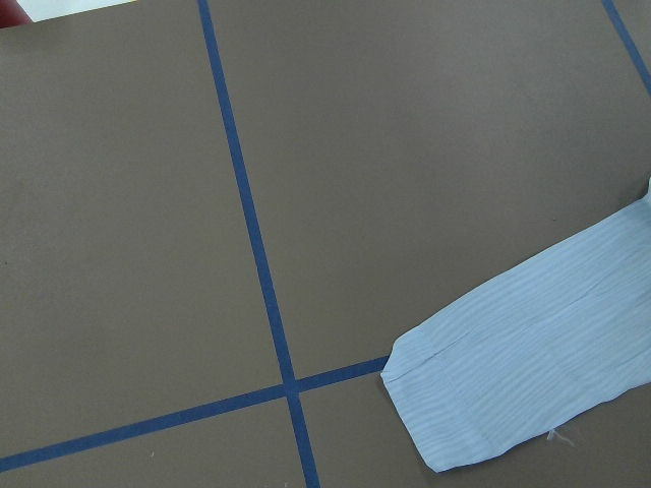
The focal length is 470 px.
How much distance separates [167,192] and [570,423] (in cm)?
38.2

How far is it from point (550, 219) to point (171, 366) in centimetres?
34.4

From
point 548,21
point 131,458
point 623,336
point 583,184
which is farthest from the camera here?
point 548,21

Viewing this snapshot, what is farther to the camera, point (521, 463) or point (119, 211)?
point (119, 211)

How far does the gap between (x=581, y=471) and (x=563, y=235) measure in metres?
0.19

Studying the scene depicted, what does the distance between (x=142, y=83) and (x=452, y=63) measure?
294 mm

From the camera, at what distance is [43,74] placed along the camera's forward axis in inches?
17.52

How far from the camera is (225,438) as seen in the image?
0.36 meters

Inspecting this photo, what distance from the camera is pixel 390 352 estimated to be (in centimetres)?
38.3

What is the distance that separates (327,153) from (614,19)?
0.33m

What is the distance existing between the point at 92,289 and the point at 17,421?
4.47 inches

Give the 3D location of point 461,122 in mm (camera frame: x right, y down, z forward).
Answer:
(125, -115, 438)

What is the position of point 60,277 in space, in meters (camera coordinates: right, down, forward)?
(-0.222, 0.025, 0.395)

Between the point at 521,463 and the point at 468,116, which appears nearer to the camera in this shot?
the point at 521,463

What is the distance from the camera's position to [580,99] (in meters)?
0.45

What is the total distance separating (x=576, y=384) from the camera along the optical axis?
0.38m

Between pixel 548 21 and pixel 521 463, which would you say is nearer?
pixel 521 463

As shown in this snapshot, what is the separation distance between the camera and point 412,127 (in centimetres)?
43.6

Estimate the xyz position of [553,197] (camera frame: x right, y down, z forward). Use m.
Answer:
(0.202, -0.044, 0.420)

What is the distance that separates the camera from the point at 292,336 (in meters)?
0.39

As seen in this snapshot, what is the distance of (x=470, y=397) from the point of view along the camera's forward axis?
14.63 inches

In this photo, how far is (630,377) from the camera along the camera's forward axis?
0.38 metres

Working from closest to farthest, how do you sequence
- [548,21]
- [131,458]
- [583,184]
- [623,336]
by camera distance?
[131,458] < [623,336] < [583,184] < [548,21]
